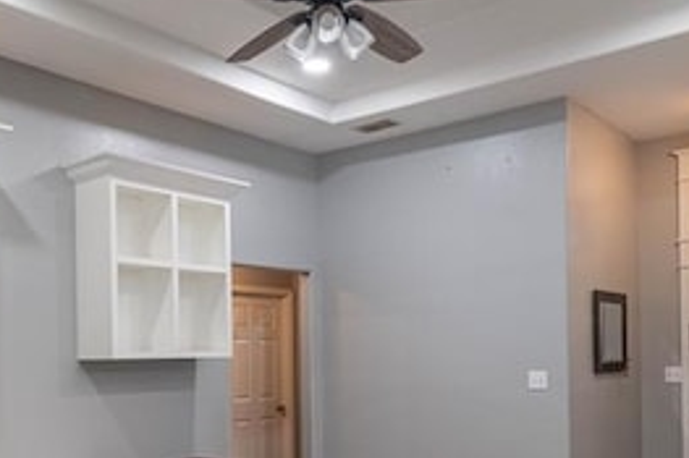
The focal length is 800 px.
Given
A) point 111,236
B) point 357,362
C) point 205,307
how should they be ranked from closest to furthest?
point 111,236, point 205,307, point 357,362

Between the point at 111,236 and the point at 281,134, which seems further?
the point at 281,134

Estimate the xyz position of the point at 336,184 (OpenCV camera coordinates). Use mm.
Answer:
(-80, -304, 6116)

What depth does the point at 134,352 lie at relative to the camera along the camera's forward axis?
427cm

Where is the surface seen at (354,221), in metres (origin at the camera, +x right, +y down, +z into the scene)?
(0.06, -0.03, 5.98)

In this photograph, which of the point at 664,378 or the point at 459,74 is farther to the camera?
the point at 664,378

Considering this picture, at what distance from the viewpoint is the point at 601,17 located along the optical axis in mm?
4404

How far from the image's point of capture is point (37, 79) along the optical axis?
14.0 ft

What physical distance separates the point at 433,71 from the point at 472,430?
2262 millimetres

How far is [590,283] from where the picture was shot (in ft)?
17.5

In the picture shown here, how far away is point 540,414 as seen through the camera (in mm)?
4966

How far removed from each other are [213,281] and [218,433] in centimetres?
101

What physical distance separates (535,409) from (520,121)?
1.80 m

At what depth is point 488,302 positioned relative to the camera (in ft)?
17.3

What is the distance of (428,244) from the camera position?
18.4 feet

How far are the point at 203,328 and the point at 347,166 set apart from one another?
5.98 ft

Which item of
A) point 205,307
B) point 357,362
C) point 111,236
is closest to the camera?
point 111,236

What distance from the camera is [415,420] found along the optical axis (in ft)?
17.9

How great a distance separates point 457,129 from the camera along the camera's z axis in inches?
220

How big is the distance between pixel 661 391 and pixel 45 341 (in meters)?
4.35

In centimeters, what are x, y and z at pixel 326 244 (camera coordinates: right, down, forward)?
(-16, 14, 611)

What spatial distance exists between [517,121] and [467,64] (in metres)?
0.61
